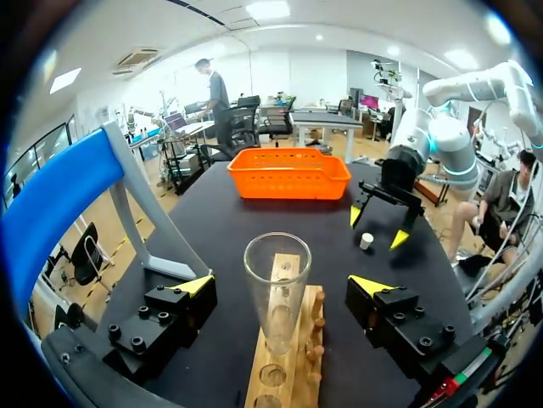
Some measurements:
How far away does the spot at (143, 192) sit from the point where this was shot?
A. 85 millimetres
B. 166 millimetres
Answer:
B.
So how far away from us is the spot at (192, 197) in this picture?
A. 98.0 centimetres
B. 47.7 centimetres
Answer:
B.
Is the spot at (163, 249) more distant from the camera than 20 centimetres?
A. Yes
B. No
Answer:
A.
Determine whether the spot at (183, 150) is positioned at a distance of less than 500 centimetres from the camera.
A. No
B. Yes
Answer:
B.
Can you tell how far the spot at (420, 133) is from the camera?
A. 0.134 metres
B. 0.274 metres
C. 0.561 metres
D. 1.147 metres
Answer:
B.
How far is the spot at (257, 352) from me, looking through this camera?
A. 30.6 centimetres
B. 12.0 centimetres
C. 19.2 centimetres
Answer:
B.
